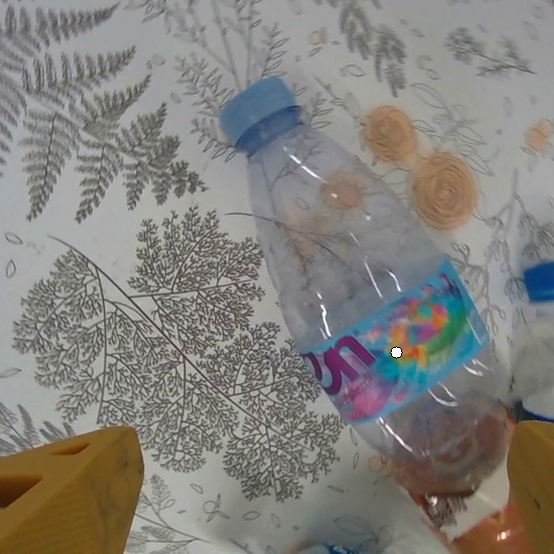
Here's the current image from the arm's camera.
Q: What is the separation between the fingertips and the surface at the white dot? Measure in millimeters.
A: 88
